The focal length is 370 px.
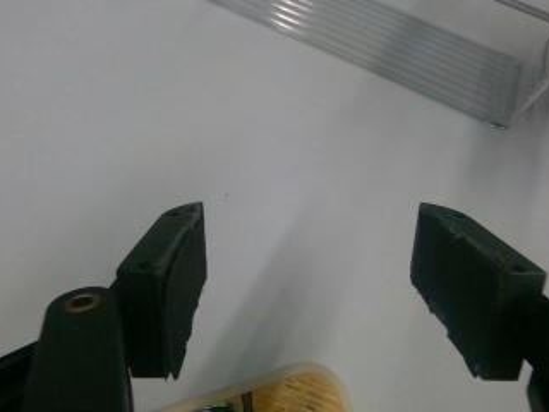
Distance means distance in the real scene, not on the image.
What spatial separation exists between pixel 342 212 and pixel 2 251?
0.162m

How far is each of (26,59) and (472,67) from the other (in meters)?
0.313

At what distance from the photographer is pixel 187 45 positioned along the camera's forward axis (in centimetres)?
25.6

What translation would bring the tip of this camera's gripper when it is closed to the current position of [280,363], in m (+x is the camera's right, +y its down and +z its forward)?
(-0.008, 0.058, 0.043)

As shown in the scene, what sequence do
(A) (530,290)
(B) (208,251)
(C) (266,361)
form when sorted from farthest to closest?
(B) (208,251), (C) (266,361), (A) (530,290)

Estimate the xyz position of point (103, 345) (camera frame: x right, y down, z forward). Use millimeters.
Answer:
(-27, 22, 58)

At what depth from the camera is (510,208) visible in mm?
220

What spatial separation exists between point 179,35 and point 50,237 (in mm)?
165

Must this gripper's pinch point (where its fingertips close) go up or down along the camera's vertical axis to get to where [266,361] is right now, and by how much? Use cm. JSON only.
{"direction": "down", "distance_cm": 5.8}

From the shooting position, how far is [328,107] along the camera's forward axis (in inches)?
9.57

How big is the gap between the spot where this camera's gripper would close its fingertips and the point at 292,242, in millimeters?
75

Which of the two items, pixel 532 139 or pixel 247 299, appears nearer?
pixel 247 299

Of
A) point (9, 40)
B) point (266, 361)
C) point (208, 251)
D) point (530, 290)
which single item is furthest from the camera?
point (9, 40)

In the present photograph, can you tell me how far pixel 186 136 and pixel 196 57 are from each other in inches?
2.79

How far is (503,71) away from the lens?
0.954 ft

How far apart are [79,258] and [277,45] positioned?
0.640 feet

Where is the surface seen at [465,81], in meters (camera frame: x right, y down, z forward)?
(0.144, -0.094, 0.277)

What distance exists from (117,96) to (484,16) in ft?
1.060

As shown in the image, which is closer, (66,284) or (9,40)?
(66,284)

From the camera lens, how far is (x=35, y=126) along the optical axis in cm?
20.2

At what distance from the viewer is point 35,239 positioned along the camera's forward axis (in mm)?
169

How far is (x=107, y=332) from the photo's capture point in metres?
0.061

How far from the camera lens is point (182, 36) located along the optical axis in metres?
0.260

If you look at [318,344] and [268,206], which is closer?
[318,344]

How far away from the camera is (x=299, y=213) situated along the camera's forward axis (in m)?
0.197

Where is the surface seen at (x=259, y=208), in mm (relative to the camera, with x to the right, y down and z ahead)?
(-8, 1, 195)

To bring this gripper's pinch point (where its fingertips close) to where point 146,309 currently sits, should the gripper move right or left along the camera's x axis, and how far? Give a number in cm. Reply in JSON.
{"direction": "left", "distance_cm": 3.5}
